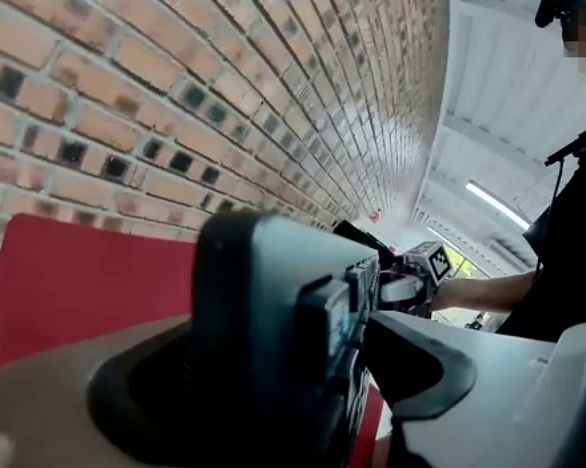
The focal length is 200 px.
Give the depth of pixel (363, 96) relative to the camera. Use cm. approx. 62.2 centimeters
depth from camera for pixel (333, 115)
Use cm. approx. 58.2 centimeters
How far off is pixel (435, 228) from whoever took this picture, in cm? approx. 497.2 centimeters
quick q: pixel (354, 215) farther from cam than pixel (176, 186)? yes
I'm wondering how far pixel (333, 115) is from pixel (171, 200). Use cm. approx. 53.9 centimeters
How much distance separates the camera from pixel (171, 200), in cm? approx. 40.2 centimeters
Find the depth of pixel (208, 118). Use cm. approx. 34.4 centimeters
